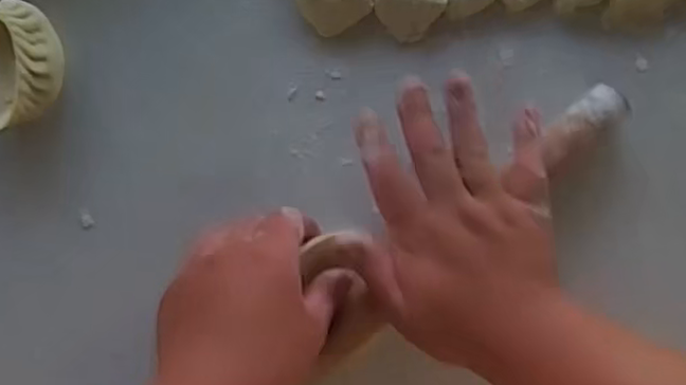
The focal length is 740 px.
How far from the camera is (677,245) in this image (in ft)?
1.47

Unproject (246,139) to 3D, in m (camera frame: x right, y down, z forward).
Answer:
(-0.057, -0.032, 0.434)

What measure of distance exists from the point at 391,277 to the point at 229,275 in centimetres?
8.8

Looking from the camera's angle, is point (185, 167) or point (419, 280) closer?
point (419, 280)

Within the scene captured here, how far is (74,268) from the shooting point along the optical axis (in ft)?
1.41

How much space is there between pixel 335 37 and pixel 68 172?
0.572ft

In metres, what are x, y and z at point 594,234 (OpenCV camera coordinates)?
(0.145, 0.024, 0.430)

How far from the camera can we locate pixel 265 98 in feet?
1.43

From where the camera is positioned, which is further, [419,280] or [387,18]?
[387,18]

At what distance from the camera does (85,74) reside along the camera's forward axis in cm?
41.5

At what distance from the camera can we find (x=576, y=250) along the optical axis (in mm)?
427

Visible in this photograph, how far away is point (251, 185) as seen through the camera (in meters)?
0.43

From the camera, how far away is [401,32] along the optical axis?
0.43 m

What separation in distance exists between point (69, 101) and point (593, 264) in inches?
12.40

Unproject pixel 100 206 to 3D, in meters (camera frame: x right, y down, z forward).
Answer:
(-0.142, 0.008, 0.427)

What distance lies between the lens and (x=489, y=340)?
0.38 meters

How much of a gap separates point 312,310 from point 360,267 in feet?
0.12

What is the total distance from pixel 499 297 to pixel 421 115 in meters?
0.11

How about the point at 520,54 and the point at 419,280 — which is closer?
the point at 419,280

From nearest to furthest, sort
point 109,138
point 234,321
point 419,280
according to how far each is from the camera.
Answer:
point 234,321 → point 419,280 → point 109,138

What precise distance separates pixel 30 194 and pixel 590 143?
32.5 cm

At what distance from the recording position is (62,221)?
16.78 inches

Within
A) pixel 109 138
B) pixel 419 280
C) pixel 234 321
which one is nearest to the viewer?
pixel 234 321
